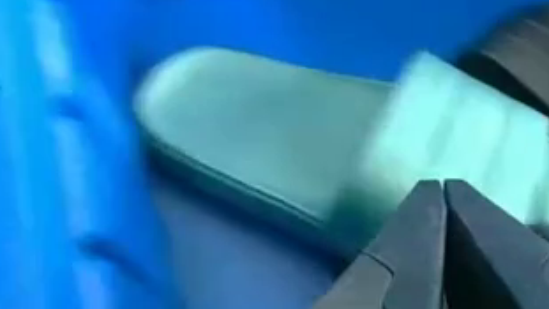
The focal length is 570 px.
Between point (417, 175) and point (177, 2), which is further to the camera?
point (177, 2)

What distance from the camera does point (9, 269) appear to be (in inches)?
4.40

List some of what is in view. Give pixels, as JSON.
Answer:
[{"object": "green slide", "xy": [350, 147]}]

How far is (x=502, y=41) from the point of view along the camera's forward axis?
32.0cm

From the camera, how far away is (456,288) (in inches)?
3.53

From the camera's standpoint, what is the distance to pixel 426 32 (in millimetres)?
358

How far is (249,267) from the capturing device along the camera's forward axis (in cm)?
28.8

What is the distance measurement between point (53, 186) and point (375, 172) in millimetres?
124

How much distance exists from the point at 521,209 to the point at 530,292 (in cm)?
16.5

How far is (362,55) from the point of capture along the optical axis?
349 millimetres

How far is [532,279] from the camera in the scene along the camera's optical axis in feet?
0.21

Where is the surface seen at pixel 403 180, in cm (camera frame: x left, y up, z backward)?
(-4.9, -1.0, -21.6)

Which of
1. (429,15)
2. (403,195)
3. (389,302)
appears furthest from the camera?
(429,15)

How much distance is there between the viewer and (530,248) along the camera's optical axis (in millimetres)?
72

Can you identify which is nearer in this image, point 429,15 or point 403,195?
point 403,195

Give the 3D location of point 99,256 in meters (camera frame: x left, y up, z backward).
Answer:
(0.035, -0.021, -0.132)

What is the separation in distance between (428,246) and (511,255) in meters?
0.01

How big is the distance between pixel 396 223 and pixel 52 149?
0.249ft
